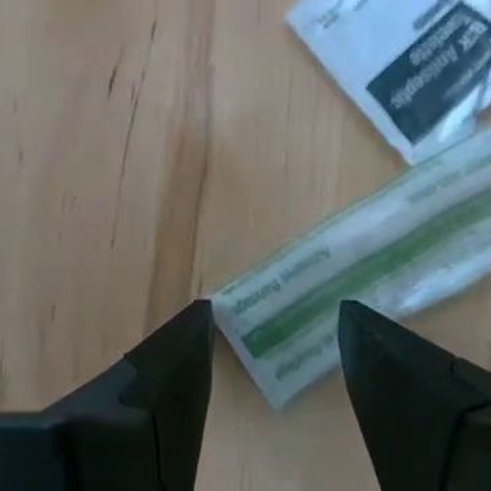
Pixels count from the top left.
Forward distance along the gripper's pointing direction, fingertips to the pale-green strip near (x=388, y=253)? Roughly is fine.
1 cm

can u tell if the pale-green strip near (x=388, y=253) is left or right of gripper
right

